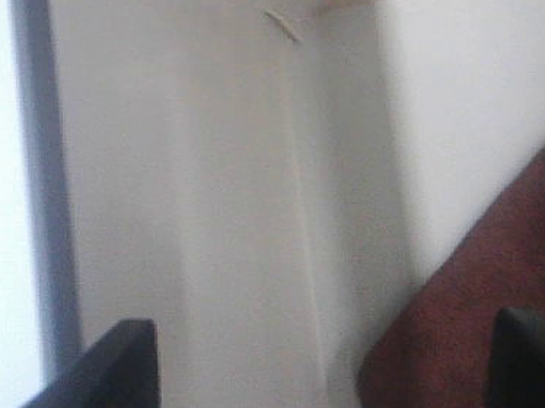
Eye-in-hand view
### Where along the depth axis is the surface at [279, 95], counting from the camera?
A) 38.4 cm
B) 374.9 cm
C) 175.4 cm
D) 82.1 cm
A

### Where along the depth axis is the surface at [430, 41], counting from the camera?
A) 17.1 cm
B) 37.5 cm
B

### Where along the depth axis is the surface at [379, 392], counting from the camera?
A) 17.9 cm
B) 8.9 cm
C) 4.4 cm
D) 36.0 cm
D

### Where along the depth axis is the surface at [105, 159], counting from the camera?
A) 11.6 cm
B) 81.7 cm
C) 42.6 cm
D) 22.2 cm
D

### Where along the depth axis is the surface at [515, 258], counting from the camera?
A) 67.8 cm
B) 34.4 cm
B

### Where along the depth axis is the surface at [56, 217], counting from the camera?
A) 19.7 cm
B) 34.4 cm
A

